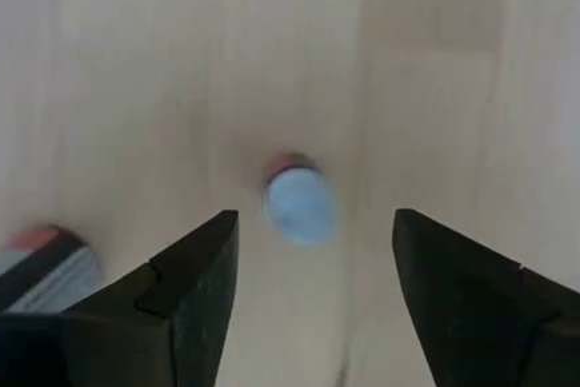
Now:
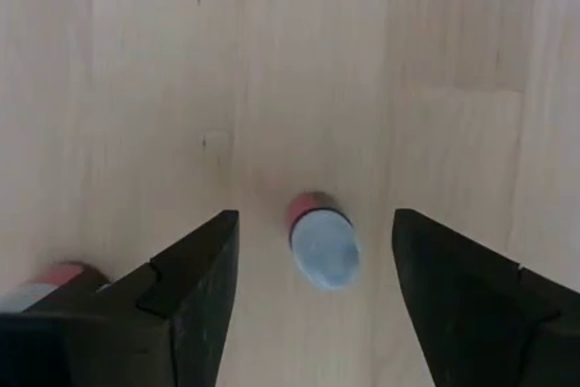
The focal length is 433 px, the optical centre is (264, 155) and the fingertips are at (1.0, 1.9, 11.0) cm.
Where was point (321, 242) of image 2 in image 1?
[296, 199]
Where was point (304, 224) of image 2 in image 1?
[280, 183]
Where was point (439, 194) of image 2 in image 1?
[410, 154]
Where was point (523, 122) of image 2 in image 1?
[493, 83]
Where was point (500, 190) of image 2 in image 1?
[469, 150]
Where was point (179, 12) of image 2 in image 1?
out of view
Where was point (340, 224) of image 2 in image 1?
[315, 182]
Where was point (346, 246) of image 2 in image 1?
[320, 202]
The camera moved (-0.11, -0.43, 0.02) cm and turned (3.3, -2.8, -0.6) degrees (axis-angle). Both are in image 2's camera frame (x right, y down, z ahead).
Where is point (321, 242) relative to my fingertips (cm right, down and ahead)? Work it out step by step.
In image 1: (296, 199)
Lens distortion: small
With the camera's turn undone = (296, 199) rotated by (-3.3, 2.8, 0.6) degrees = (317, 225)
Disparity in y = 225 - 242 = -17 px
Pixels from centre = 225 - 155 = 70 px
Depth = (focal length * move down - pixels from centre * move ahead) / disparity = (433 * (-0.43) - 70 * 0.02) / (-17) = (-186.19 - 1.4) / (-17) = -187.59 / (-17) = 11.0 cm
Right of the camera = (x - centre x) * depth / focal length = (321 - 264) * 11.0 / 433 = 1.4 cm
Down from the camera = (y - centre y) * depth / focal length = (242 - 155) * 11.0 / 433 = 2.2 cm
From the fingertips = (right, down, depth) - fingertips = (1.4, 2.2, 11.0) - (1.0, 1.9, 11.0) = (0.4, 0.3, 0.0) cm
Would closing now pinch that exact spot? yes
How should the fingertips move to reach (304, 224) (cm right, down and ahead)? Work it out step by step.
In image 1: (280, 183)
Lens distortion: small, but the shift is too small to rely on once the turn is undone
Depth by eye ≈ 11.4 cm
Right of the camera = (x - centre x) * depth / focal length = (304 - 264) * 11.4 / 433 = 1.1 cm
Down from the camera = (y - centre y) * depth / focal length = (224 - 155) * 11.4 / 433 = 1.8 cm
From the fingertips = (right, down, depth) - fingertips = (1.1, 1.8, 11.4) - (1.0, 1.9, 11.0) = (0.1, -0.1, 0.4) cm
Would closing now pinch that exact spot? yes
